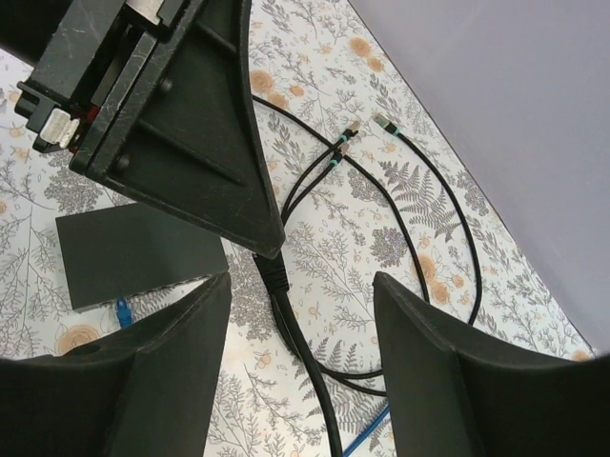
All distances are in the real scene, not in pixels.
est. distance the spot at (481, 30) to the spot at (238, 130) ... 52 centimeters
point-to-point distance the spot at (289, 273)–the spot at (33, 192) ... 30 centimeters
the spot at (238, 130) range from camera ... 14 centimeters
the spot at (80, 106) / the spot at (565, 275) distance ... 66 centimeters
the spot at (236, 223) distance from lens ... 15 centimeters
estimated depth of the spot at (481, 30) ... 52 centimeters
